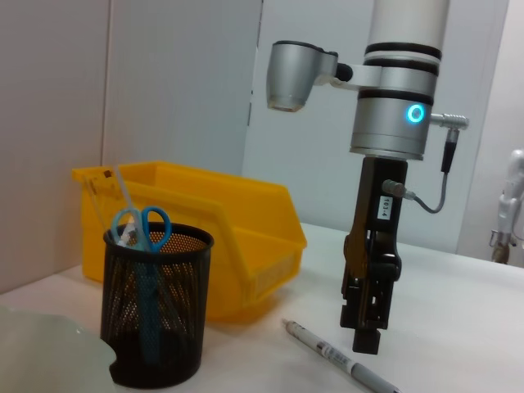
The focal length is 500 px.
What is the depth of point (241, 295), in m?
0.448
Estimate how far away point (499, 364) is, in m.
0.462
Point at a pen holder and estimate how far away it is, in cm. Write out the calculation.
Pixel: (155, 328)
Edge pixels: (102, 304), (205, 308)
Size in the image = sqrt((205 - 102)**2 + (308 - 304)**2) = 103 px
Real size ~ 7.5 cm
Depth = focal length * real size / size in the image = 500 * 7.5 / 103 = 36.4 cm
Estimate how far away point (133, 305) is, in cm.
35.6
